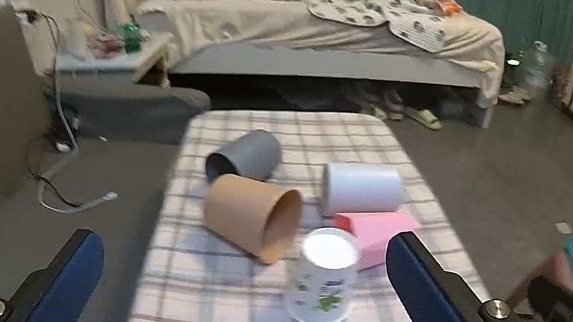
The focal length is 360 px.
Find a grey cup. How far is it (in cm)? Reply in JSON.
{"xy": [244, 154], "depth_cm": 48.4}
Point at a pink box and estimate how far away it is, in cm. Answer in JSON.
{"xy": [376, 234], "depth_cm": 34.9}
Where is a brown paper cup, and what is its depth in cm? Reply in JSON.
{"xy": [253, 216], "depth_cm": 35.7}
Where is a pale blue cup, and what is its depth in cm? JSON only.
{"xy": [362, 189], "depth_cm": 42.1}
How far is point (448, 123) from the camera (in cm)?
183.1
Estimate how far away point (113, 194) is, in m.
0.805
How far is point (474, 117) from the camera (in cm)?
184.0
